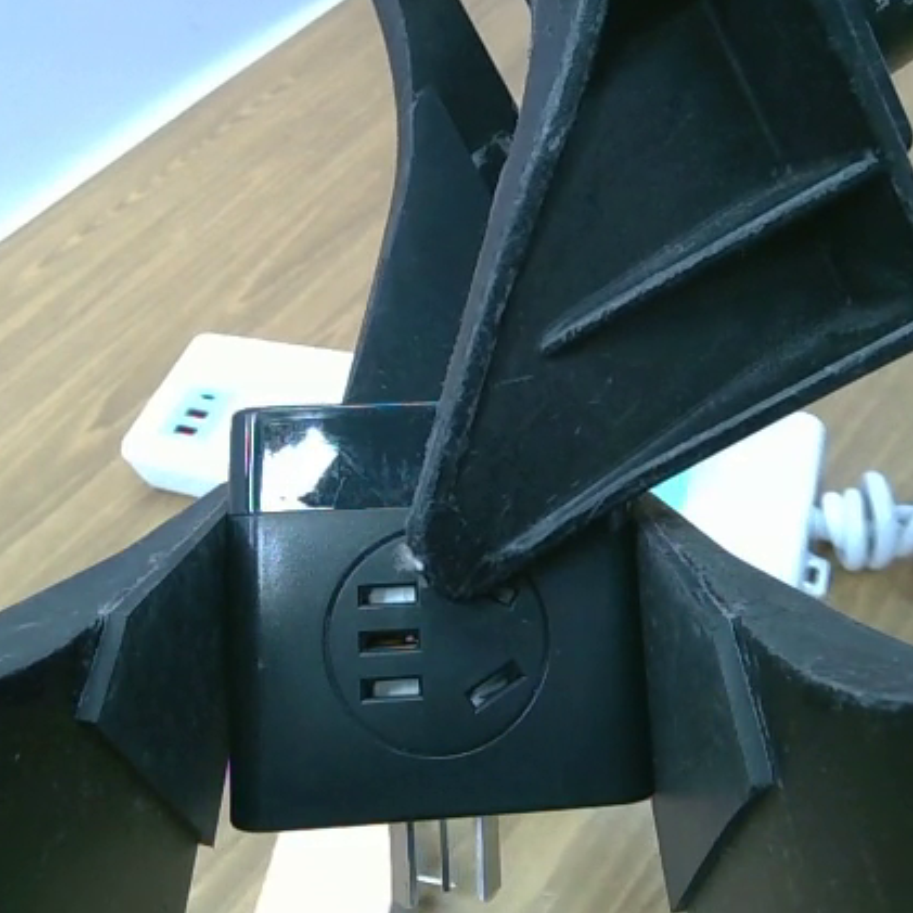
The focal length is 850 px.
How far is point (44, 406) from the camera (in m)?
0.472
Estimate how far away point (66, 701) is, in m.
0.077
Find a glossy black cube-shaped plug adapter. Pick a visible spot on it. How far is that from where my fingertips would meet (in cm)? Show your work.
Where the fingertips would meet: pixel (443, 501), depth: about 14.9 cm
Glossy black cube-shaped plug adapter: pixel (391, 701), depth: about 11.6 cm
Ahead = object depth - fingertip depth = 11.6 - 14.9 = -3.3 cm
Right of the fingertips: about -0.6 cm
Down from the fingertips: about 2.4 cm
Distance = sqrt(ahead^2 + right^2 + down^2) = sqrt((-3.3)^2 + (-0.6)^2 + 2.4^2) = 4.1 cm
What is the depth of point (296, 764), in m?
0.114
